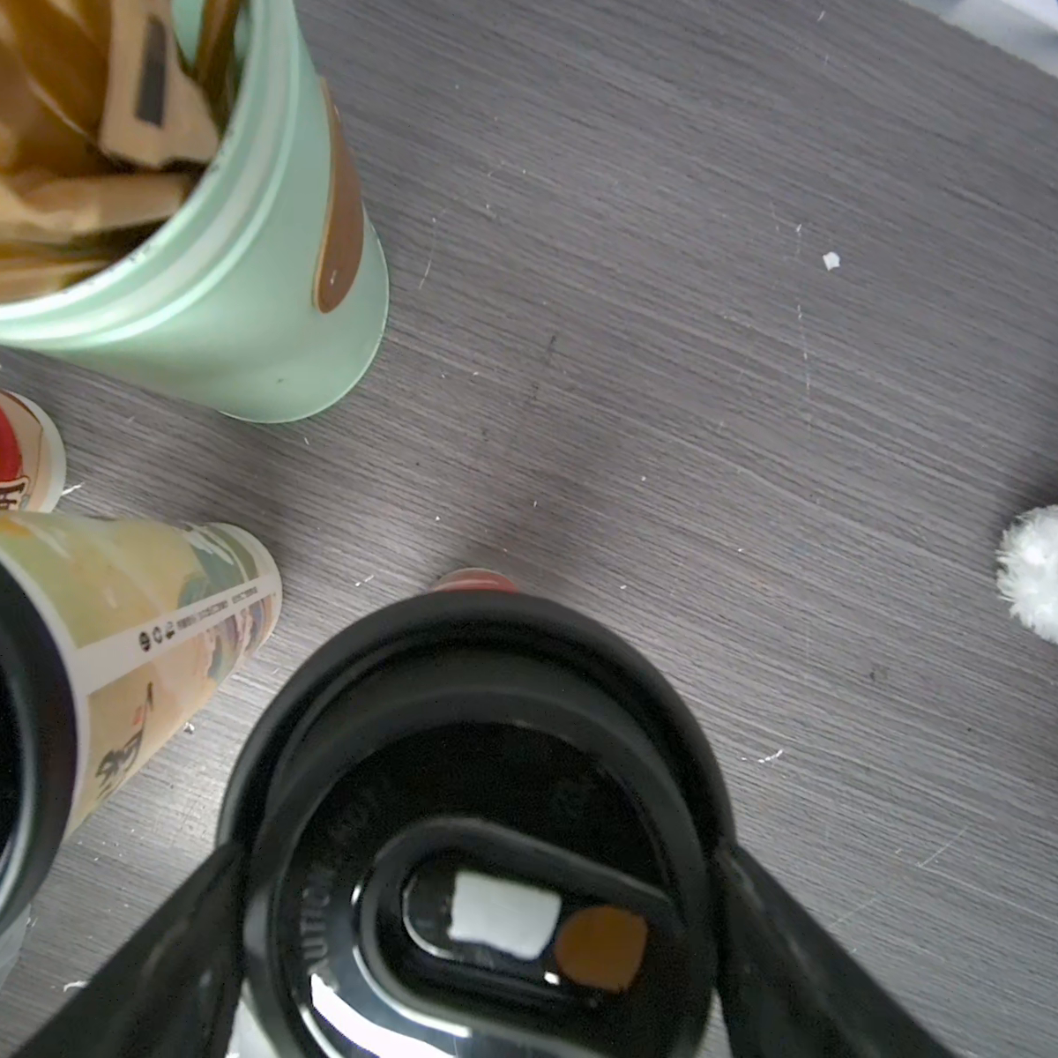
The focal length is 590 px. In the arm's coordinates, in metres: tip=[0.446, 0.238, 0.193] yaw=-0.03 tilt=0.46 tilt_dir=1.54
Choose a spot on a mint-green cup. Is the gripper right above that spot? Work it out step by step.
Mint-green cup: pixel (198, 317)
Going straight down, the gripper lands at: (491, 871)
Gap right in the image ≈ -0.066 m
Gap up in the image ≈ 0.095 m
Image right, in the arm's axes = (cos(yaw), sin(yaw)) = (cos(-0.03), sin(-0.03)) = (1.000, -0.030)
Image up, in the arm's axes = (-sin(yaw), cos(yaw)) = (0.030, 1.000)
Move = gap right · image right + gap up · image up = -0.066 · (1.000, -0.030) + 0.095 · (0.030, 1.000) = (-0.063, 0.097) m
Target = tip + move = (0.446, 0.238) + (-0.063, 0.097) = (0.383, 0.335) m
Length of the move = √((-0.063)² + 0.097²) = 0.116 m
Lined up (within 0.02 m)? 0.116 ≥ 0.02, so no
